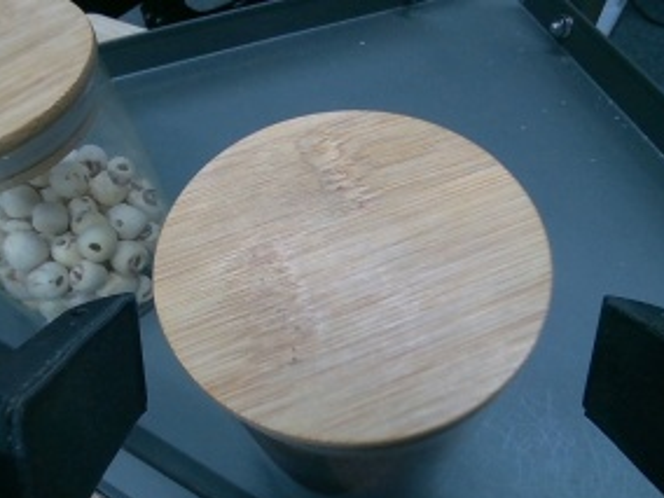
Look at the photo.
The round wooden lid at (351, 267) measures 6.6cm across.
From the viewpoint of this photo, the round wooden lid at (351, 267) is 8.7cm away.
